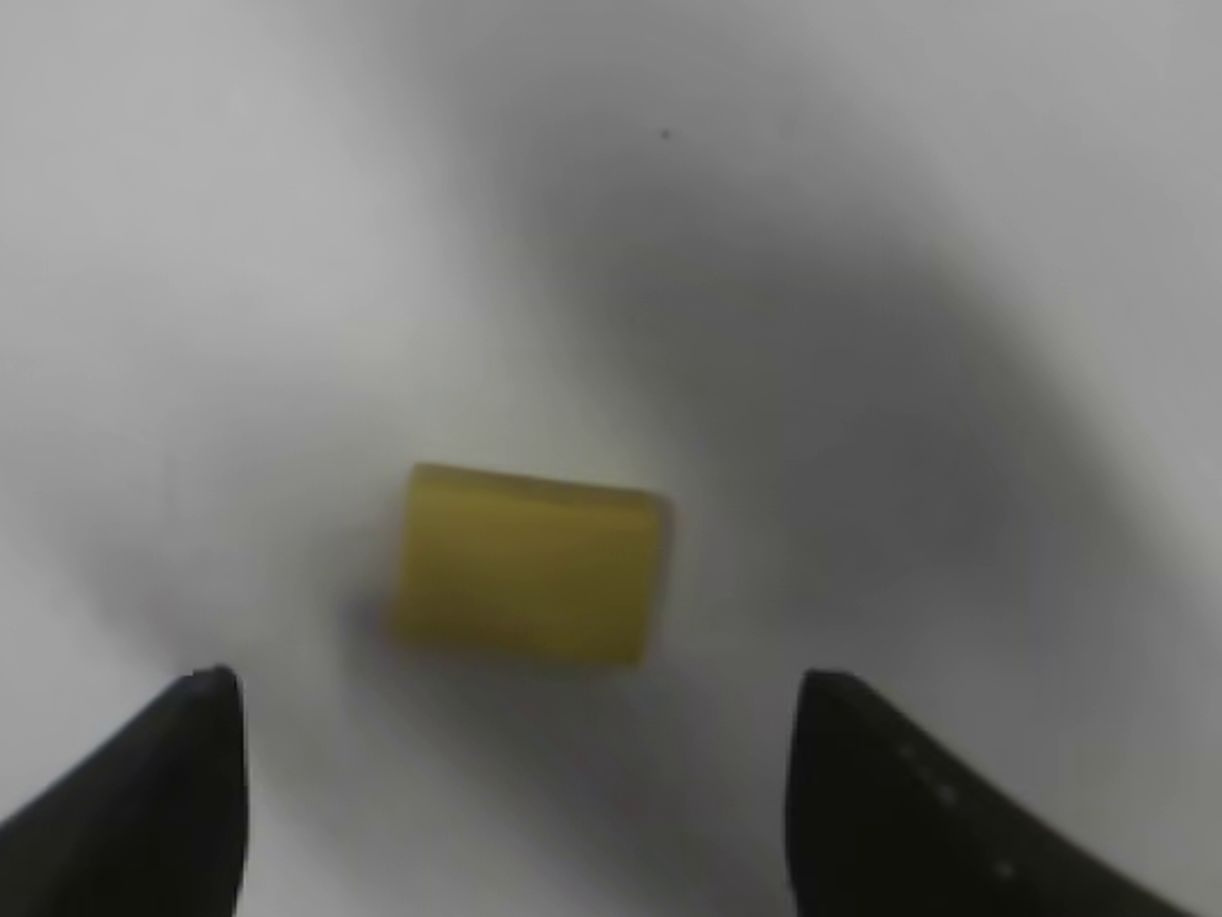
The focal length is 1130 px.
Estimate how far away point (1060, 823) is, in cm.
15.5
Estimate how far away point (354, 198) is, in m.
0.14
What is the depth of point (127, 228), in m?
0.14
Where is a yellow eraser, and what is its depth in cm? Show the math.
Location: (529, 566)
Edge pixels: (406, 551), (656, 582)
Size in the image = √((656 - 406)² + (582 - 551)²) = 252 px
Physical size ≈ 3.0 cm
Depth = focal length · physical size / size in the image = 1130 · 3.0 / 252 = 13.5 cm
